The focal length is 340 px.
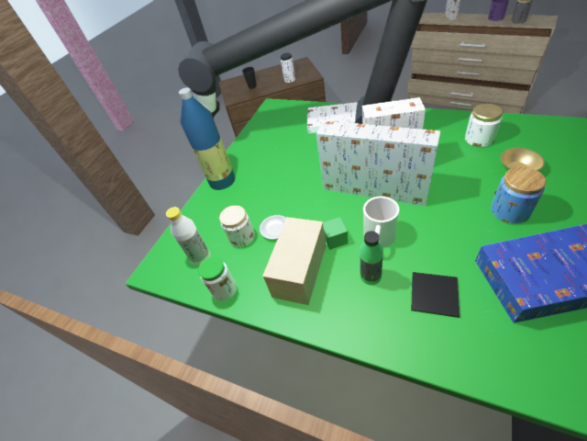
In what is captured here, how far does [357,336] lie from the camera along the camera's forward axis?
0.70 meters

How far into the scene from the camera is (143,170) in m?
2.47

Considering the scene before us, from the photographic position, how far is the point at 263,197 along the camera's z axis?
1.02 metres

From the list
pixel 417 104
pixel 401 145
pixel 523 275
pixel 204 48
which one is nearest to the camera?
pixel 523 275

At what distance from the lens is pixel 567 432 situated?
1.849 feet

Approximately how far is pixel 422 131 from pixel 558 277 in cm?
40.4

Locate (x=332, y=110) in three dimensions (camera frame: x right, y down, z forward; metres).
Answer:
(0.140, -0.394, 1.224)

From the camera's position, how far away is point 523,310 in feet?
2.07

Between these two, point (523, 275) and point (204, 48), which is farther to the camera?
point (204, 48)

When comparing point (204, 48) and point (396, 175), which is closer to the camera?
point (396, 175)

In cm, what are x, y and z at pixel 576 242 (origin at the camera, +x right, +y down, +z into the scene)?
(58.2, 4.4, 70.2)

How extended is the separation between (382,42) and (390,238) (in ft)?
1.56

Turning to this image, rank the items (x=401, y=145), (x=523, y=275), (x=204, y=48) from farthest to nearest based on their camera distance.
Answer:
(x=204, y=48)
(x=401, y=145)
(x=523, y=275)

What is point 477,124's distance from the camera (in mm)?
968

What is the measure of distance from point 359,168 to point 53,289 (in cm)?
185.0

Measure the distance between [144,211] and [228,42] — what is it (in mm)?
1431

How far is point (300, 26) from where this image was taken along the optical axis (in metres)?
0.81

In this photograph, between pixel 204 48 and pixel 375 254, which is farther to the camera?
pixel 204 48

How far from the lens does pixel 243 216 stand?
849 mm

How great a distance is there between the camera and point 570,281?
65.0 centimetres

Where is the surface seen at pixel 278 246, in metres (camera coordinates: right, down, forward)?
(-0.034, 0.059, 0.769)

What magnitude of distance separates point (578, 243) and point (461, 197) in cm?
26.7

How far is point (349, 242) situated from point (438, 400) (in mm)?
802
